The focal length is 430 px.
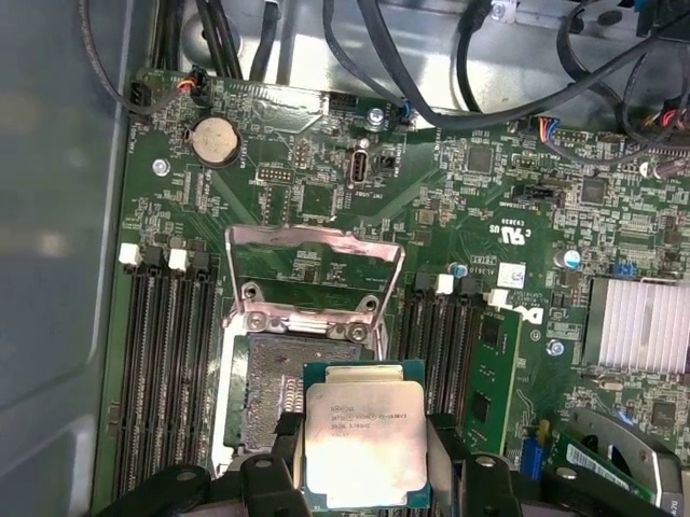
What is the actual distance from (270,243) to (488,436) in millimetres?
128

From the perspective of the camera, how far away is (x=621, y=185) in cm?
20.7

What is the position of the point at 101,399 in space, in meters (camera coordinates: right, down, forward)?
(-0.112, 0.063, 0.197)

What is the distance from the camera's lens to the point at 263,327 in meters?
0.189

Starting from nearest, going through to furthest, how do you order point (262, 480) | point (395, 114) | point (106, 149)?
point (262, 480) → point (106, 149) → point (395, 114)

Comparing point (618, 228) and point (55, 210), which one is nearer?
point (55, 210)

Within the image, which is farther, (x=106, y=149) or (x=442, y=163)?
(x=442, y=163)

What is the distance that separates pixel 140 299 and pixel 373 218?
11.2 centimetres

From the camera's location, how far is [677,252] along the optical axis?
0.209 meters

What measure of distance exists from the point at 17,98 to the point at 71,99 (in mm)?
27

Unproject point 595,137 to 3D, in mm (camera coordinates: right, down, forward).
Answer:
(123, -61, 206)

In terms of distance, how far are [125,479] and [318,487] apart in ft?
0.347

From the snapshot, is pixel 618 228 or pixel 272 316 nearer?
pixel 272 316

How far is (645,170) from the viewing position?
0.207 m

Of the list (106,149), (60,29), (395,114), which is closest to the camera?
(60,29)

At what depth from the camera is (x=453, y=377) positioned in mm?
201

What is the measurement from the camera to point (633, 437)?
0.498 ft

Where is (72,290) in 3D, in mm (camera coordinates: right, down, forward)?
(-106, 11, 167)

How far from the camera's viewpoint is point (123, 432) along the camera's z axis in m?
0.195

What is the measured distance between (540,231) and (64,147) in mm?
204

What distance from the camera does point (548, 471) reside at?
105 mm

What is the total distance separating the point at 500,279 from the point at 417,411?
0.085 meters

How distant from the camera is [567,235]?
20.6 centimetres
